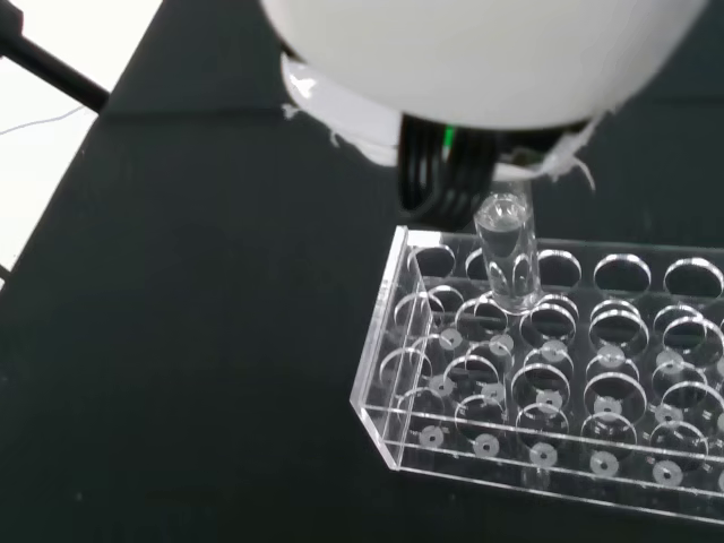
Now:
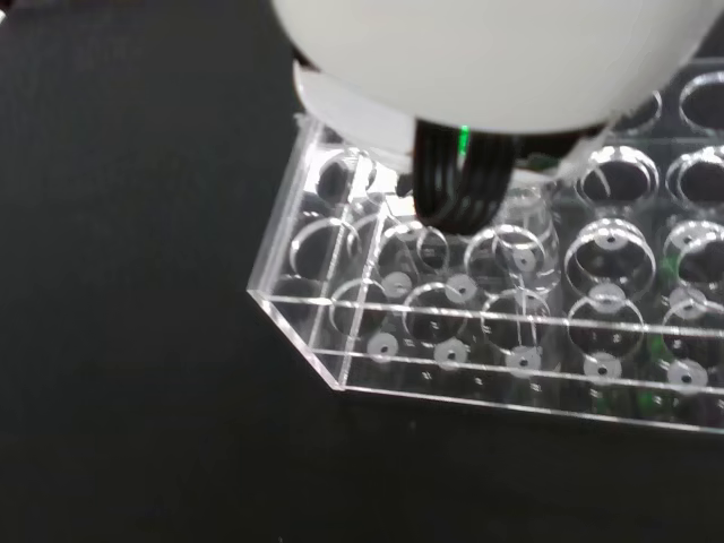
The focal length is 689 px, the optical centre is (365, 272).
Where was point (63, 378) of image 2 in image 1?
[167, 446]
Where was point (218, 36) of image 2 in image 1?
[292, 161]
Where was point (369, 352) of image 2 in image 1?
[421, 443]
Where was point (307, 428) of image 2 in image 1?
[370, 499]
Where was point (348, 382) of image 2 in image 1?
[403, 464]
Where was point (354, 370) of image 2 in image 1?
[408, 455]
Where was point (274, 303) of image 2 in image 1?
[366, 409]
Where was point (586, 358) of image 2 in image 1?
[593, 459]
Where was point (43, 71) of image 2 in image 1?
[140, 178]
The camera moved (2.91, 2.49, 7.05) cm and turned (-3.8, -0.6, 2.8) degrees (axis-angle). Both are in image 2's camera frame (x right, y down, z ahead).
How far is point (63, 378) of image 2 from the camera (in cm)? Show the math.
Same point in image 1: (167, 446)
Lens distortion: small
Corrected for the turn = (167, 446) rotated by (3.8, 0.6, -2.8) degrees = (185, 407)
Shift in x = 185 - 63 = 122 px
Pixels from centre = 185 - 365 = -180 px
Depth = (focal length * move right - pixels from centre * move ahead) / shift = (689 * 2.91 - (-180) * 7.05) / 122 = (2004.99 - (-1269)) / 122 = 3273.99 / 122 = 26.8 cm
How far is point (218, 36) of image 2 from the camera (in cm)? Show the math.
Same point in image 1: (292, 161)
Lens distortion: small
Corrected for the turn = (292, 161) rotated by (3.8, 0.6, -2.8) degrees = (292, 117)
Shift in y = 117 - 36 = 81 px
Pixels from centre = 117 - 272 = -155 px
Depth = (focal length * move down - pixels from centre * move ahead) / shift = (689 * 2.49 - (-155) * 7.05) / 81 = (1715.61 - (-1092.75)) / 81 = 2808.36 / 81 = 34.7 cm
